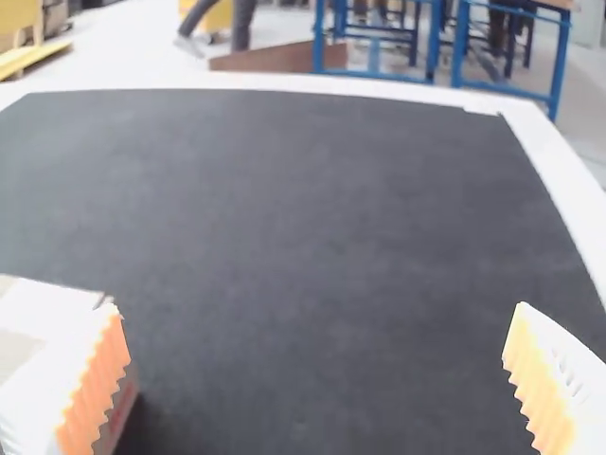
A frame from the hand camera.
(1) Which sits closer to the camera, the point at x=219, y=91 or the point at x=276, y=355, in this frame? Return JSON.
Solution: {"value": "point at x=276, y=355"}
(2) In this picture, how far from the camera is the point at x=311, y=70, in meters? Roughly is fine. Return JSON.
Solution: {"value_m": 3.31}
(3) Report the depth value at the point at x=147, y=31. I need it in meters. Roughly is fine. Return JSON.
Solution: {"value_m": 5.24}
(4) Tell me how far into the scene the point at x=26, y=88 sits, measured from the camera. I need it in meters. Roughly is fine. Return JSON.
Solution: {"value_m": 1.05}
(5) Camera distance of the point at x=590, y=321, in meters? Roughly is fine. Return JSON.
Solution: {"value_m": 0.42}
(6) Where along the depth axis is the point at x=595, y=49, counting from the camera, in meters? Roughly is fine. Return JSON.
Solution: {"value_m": 6.27}
